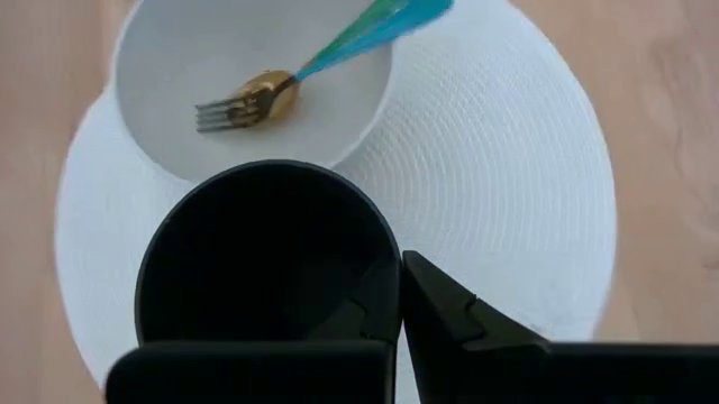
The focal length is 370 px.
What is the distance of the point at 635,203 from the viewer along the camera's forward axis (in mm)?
218

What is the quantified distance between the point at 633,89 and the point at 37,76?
0.42 metres

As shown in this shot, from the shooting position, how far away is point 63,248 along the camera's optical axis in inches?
9.42

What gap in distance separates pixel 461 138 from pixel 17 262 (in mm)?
311

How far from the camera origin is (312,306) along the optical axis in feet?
0.50

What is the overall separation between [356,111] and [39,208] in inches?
9.15

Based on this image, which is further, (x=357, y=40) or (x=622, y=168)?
(x=622, y=168)

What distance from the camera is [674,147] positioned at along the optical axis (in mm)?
222

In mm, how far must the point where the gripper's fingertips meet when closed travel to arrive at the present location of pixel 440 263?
119

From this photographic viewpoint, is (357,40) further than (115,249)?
No

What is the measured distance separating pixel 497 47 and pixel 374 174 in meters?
0.12

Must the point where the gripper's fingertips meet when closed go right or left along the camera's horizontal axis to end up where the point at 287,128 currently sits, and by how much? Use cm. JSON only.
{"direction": "left", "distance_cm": 5.8}

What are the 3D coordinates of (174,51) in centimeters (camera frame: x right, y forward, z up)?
(-10.9, 21.2, 9.0)

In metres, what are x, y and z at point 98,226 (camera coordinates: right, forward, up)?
(-0.176, 0.243, -0.015)

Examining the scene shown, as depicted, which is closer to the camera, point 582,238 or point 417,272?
point 417,272

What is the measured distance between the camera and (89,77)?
0.27m

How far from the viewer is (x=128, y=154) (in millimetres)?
252

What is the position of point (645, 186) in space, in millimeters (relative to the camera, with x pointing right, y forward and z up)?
(174, 219, 11)

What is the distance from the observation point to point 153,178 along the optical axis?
0.25m

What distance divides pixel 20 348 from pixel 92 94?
180 millimetres

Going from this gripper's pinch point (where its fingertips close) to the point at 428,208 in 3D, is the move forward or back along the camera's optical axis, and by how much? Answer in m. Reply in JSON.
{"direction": "forward", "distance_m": 0.118}

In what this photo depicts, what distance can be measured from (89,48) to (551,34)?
337 mm

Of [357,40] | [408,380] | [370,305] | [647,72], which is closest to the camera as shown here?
[370,305]

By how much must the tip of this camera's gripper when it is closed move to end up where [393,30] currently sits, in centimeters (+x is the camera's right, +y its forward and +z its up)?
(0.6, 6.4, 10.1)

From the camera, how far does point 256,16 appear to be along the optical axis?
0.23 m

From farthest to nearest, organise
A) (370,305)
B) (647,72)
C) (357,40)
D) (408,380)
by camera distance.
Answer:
1. (647,72)
2. (408,380)
3. (357,40)
4. (370,305)

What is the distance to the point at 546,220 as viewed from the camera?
0.719ft
